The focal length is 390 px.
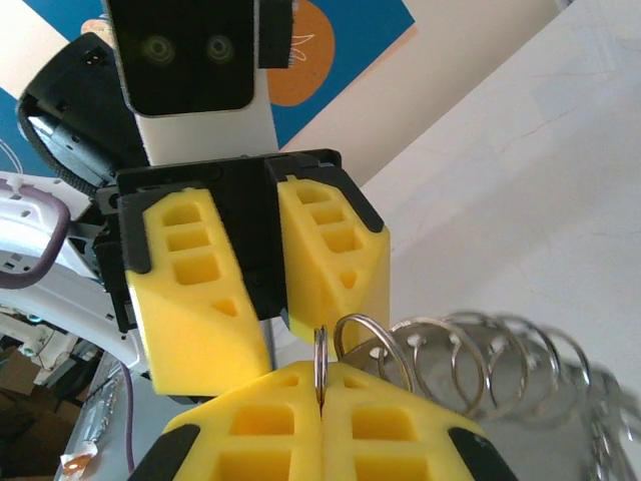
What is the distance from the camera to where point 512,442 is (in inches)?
10.69

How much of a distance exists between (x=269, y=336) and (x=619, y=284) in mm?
428

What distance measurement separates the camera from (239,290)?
0.092 meters

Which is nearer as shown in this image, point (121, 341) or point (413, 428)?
point (413, 428)

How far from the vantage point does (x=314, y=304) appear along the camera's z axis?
0.117m

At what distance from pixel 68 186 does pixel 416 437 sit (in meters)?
0.308

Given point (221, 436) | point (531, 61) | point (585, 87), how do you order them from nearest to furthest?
point (221, 436) < point (585, 87) < point (531, 61)

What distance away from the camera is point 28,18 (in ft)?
1.795

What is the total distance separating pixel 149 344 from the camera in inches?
3.70

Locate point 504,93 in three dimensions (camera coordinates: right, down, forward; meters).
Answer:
(0.272, -0.215, 0.572)

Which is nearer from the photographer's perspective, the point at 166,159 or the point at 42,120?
the point at 166,159

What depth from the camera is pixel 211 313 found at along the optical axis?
8.6 cm

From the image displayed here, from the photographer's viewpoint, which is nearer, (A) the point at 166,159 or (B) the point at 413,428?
(B) the point at 413,428

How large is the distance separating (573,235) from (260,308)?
327 mm

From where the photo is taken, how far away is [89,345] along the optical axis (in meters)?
1.226

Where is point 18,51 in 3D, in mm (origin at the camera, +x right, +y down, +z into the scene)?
(-434, -273, 565)

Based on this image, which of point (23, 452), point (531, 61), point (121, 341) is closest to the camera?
point (121, 341)

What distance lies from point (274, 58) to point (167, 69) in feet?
0.119

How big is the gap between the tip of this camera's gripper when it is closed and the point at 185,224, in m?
0.056

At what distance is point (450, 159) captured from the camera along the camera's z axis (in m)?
0.561

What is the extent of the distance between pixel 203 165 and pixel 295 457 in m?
0.106

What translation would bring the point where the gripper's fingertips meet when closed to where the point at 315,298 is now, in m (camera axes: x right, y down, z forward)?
(-0.002, -0.017, 0.021)

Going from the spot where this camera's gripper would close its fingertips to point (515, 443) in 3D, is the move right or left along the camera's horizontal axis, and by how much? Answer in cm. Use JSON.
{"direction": "right", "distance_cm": 13.5}

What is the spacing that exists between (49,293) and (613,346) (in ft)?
1.628

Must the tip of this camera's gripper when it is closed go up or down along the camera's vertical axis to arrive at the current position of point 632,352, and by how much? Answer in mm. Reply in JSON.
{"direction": "down", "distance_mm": 45}

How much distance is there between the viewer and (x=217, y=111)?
0.454 feet

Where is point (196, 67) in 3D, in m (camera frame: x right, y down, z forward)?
(-0.039, -0.056, 0.127)
